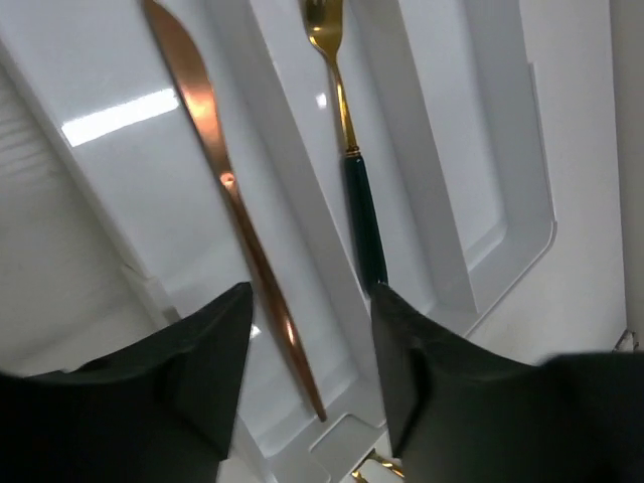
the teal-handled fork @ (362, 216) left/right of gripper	right
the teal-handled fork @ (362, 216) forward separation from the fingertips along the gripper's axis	7 centimetres
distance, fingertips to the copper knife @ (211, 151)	7 centimetres
